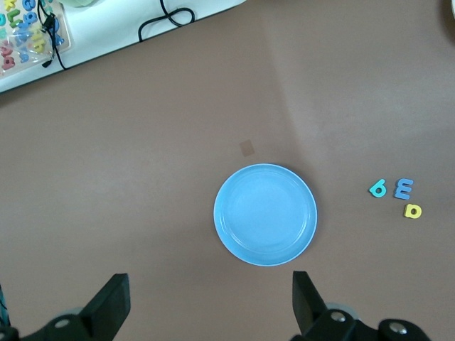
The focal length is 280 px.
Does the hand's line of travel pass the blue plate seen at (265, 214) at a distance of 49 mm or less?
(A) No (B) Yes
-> (A)
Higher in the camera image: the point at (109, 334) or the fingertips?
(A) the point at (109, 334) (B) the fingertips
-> (B)
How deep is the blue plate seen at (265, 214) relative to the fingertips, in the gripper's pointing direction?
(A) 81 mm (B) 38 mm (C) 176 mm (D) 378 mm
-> (D)
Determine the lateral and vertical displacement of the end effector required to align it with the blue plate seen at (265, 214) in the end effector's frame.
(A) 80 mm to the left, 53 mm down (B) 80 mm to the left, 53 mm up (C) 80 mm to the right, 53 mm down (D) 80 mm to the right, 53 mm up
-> (C)
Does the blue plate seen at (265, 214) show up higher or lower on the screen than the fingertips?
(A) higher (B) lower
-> (A)
